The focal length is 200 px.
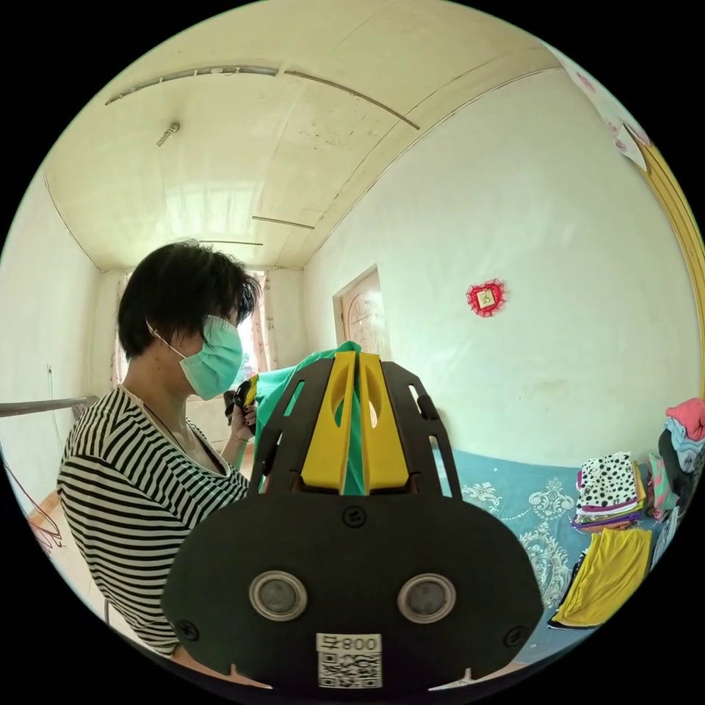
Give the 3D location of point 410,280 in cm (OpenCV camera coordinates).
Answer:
(60.6, -85.2, 211.8)

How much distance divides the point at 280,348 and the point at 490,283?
4.24 meters

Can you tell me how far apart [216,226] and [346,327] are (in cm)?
299.2

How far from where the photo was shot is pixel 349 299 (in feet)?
11.24

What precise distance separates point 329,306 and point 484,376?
3.02m

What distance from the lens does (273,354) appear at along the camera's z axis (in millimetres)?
4407

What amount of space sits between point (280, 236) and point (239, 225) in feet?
2.73

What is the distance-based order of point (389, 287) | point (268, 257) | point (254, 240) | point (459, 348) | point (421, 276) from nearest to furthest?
1. point (459, 348)
2. point (421, 276)
3. point (389, 287)
4. point (254, 240)
5. point (268, 257)

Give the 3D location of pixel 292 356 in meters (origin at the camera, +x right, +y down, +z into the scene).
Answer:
(-1.480, -0.029, 4.660)

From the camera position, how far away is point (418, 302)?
2.07 metres

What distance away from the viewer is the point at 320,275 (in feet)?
13.28

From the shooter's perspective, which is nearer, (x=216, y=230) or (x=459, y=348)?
(x=459, y=348)

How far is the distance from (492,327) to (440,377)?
701mm

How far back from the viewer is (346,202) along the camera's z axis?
8.967 ft

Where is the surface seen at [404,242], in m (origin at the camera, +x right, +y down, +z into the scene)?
(0.557, -1.320, 2.108)

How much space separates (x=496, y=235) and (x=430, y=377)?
1.47 meters

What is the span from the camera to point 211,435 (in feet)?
11.58

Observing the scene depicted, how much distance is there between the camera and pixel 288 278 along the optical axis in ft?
15.56

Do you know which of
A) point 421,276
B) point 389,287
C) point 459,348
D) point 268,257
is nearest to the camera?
point 459,348

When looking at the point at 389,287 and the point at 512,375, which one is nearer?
the point at 512,375

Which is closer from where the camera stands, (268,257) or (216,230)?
(216,230)

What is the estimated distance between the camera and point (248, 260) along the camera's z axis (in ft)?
13.12

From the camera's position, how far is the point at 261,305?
430.7cm
